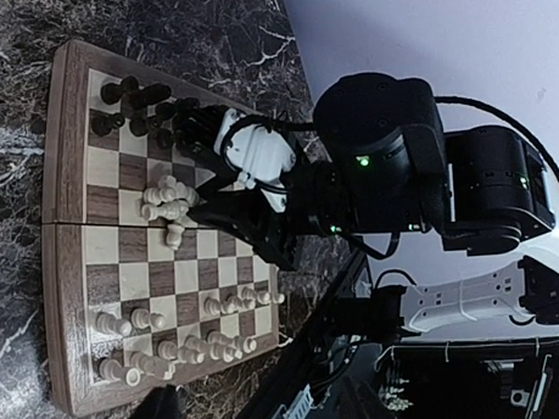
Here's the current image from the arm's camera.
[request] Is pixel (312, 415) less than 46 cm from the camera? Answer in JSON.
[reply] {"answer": false}
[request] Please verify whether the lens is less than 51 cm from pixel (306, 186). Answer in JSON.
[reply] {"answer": true}
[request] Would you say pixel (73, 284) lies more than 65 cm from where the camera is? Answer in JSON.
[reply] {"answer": false}
